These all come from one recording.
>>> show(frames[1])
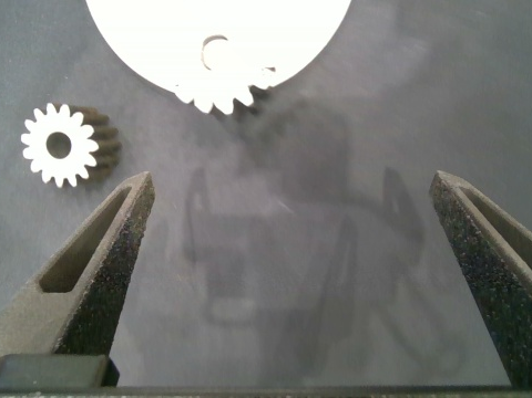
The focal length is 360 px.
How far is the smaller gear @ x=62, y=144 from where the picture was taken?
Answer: The camera is separated from the smaller gear @ x=62, y=144 by 18.8 cm.
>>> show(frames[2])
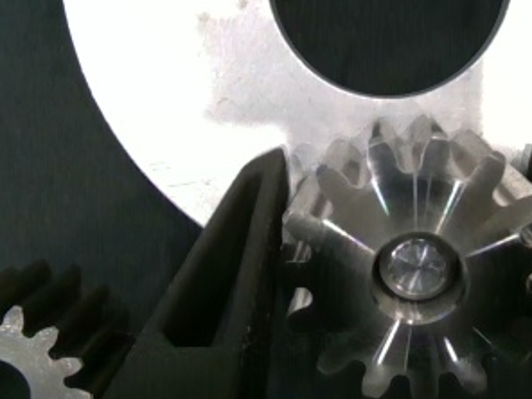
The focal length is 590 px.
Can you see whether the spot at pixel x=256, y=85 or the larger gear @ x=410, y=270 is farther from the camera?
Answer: Of the spot at pixel x=256, y=85 and the larger gear @ x=410, y=270, the one sitting further away is the spot at pixel x=256, y=85.
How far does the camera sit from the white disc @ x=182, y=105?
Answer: In camera coordinates, the white disc @ x=182, y=105 has a depth of 12.7 cm.
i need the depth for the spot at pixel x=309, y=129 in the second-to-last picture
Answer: The camera is separated from the spot at pixel x=309, y=129 in the second-to-last picture by 19.2 cm.
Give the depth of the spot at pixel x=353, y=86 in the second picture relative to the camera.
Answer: Looking through the camera, the spot at pixel x=353, y=86 in the second picture is about 12.9 cm away.
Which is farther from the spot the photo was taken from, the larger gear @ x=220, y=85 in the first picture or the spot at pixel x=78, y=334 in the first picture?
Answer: Between the spot at pixel x=78, y=334 in the first picture and the larger gear @ x=220, y=85 in the first picture, the one that lies farther from the camera is the larger gear @ x=220, y=85 in the first picture.
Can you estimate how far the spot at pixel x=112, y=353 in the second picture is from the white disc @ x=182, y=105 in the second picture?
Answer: Going straight from the white disc @ x=182, y=105 in the second picture to the spot at pixel x=112, y=353 in the second picture covers 6.5 cm.
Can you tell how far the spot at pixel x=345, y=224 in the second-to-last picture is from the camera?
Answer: Along the camera's viewing axis, the spot at pixel x=345, y=224 in the second-to-last picture is 19.9 cm out.
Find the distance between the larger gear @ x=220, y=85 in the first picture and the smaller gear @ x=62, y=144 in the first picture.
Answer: The larger gear @ x=220, y=85 in the first picture and the smaller gear @ x=62, y=144 in the first picture are 9.0 cm apart.
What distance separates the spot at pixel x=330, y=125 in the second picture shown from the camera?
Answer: The spot at pixel x=330, y=125 in the second picture shown is at a depth of 12.2 cm.
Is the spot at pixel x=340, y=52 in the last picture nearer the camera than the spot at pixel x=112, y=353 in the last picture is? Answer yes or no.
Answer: yes
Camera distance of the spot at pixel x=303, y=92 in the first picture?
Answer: By my estimate, the spot at pixel x=303, y=92 in the first picture is 18.9 cm from the camera.
